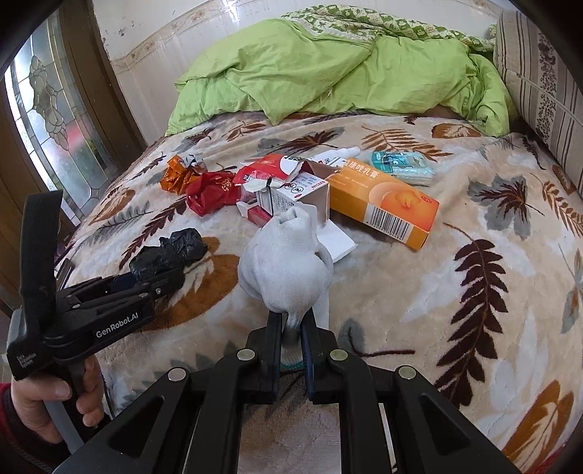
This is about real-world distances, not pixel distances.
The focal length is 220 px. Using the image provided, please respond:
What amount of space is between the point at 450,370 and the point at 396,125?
0.441 meters

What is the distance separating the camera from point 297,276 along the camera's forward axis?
108 millimetres

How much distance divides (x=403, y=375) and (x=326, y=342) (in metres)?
0.035

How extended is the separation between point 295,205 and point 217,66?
1.922 ft

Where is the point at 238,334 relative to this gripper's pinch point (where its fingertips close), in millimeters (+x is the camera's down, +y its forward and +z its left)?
(24, 24, 37)

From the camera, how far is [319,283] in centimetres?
11.0

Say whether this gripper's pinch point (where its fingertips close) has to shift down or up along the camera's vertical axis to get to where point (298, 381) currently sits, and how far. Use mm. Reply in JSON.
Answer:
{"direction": "down", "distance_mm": 45}

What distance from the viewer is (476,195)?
19.9cm

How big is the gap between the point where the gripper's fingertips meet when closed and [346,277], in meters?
0.062

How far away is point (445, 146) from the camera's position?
0.282m

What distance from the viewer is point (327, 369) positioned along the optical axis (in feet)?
0.239

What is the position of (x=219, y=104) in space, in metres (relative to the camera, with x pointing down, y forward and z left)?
(-0.402, 0.497, 0.186)

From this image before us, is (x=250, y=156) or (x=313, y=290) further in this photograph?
(x=250, y=156)

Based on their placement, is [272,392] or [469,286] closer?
[272,392]

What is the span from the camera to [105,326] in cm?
9.4

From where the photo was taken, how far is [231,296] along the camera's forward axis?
0.179 meters

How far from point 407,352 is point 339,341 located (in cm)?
4.7

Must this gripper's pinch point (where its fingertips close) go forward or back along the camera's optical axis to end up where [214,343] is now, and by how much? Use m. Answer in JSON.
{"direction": "forward", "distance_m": 0.022}

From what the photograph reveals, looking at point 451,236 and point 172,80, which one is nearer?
point 451,236

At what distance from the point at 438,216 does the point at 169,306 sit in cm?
27.7

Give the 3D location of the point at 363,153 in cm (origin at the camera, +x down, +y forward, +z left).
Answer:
(-14.7, 30.1, -11.4)

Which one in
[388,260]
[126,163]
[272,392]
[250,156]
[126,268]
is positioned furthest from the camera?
[126,163]

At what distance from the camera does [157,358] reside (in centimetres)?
14.8

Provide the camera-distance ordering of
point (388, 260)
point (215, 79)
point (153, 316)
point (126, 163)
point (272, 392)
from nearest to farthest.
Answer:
point (272, 392)
point (153, 316)
point (388, 260)
point (215, 79)
point (126, 163)

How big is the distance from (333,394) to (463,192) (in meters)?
0.266

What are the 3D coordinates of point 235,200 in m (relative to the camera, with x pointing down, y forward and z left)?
(-0.064, 0.270, 0.064)

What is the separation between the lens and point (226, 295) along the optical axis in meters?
0.181
